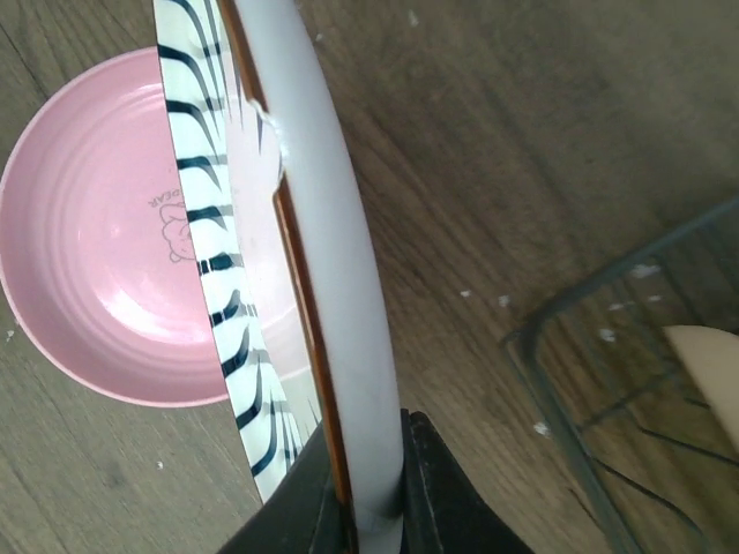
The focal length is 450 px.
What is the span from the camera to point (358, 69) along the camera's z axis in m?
0.276

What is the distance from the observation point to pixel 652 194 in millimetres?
269

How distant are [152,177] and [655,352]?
1.035 feet

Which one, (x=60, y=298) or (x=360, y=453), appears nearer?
(x=360, y=453)

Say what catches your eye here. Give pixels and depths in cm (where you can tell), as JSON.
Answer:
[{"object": "small cream bowl", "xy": [707, 364]}, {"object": "pink plate", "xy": [104, 266], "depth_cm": 26.7}, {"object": "wire dish rack", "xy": [554, 392]}]

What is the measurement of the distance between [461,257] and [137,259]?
0.631ft

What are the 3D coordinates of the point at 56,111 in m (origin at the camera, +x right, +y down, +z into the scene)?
(-0.175, -0.093, 0.251)

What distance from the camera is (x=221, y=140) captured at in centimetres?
16.5

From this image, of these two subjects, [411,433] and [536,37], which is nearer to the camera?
[411,433]

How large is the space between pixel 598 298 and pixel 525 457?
10.3 centimetres

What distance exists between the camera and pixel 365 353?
62 mm

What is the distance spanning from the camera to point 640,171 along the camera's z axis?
0.270 meters

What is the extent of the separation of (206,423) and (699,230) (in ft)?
1.034

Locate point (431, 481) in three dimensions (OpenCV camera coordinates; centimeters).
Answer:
(0.9, 2.9, 6.3)

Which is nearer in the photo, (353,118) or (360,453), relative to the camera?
(360,453)

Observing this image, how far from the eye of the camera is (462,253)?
26.8 cm

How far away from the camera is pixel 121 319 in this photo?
26.4 centimetres

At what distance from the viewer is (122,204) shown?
0.268 metres
